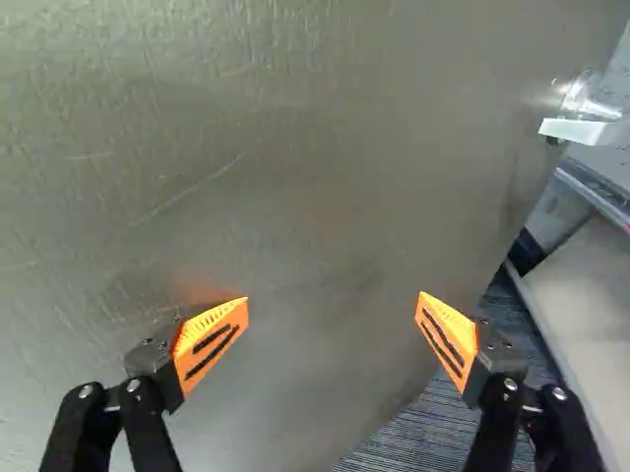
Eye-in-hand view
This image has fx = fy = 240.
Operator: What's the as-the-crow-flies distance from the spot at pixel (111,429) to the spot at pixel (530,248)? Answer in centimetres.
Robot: 205.6
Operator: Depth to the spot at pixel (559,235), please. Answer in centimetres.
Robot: 130.5
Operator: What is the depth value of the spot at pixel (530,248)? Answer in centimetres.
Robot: 154.0
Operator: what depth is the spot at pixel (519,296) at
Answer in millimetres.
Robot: 1262
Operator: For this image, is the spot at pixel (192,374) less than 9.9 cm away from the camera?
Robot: No
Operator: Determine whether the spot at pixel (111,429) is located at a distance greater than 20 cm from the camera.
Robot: No
